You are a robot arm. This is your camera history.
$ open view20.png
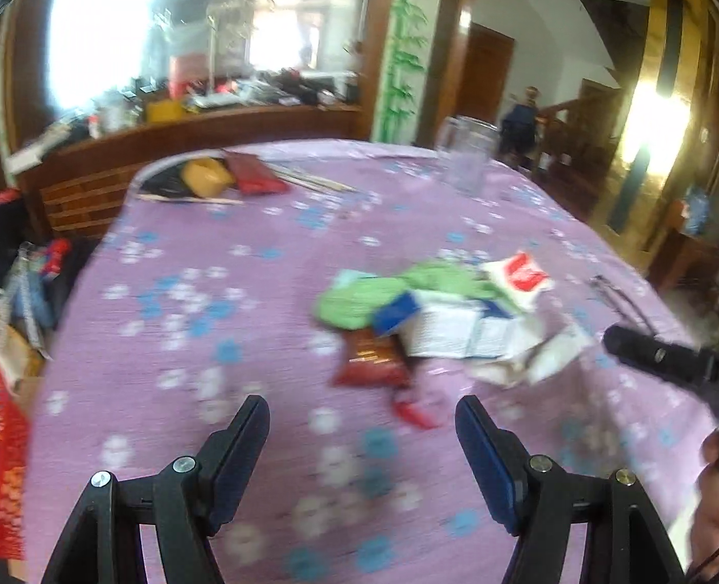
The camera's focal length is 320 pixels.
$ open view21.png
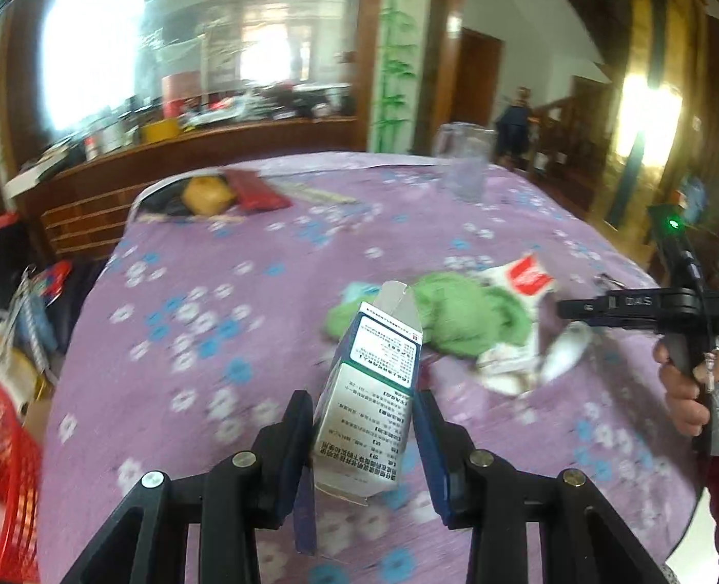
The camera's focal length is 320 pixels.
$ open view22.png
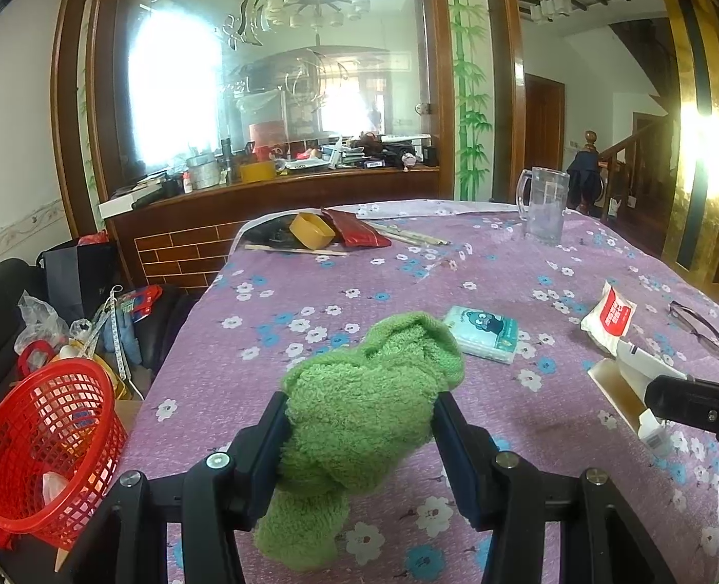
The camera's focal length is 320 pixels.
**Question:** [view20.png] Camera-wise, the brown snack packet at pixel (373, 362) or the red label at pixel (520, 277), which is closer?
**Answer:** the brown snack packet

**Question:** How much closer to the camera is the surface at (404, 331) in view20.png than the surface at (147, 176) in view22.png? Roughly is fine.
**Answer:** 0.79 metres

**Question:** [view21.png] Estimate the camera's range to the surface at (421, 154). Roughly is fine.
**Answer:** 1.03 metres

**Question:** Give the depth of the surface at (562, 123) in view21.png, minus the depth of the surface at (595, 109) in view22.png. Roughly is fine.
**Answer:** -0.79 metres

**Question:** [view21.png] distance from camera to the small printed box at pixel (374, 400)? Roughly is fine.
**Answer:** 0.11 metres

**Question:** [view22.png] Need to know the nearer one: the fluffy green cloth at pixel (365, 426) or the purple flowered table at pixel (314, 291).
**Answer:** the fluffy green cloth

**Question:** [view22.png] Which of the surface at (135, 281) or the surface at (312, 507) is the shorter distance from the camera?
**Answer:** the surface at (312, 507)

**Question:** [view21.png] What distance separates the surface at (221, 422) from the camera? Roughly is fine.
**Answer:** 0.20 metres

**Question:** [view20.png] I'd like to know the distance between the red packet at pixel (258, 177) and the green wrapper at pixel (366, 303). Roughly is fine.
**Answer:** 0.34 metres

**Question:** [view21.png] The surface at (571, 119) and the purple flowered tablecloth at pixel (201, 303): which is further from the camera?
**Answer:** the surface at (571, 119)

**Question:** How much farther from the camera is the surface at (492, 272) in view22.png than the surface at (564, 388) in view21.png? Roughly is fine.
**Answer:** 0.20 metres

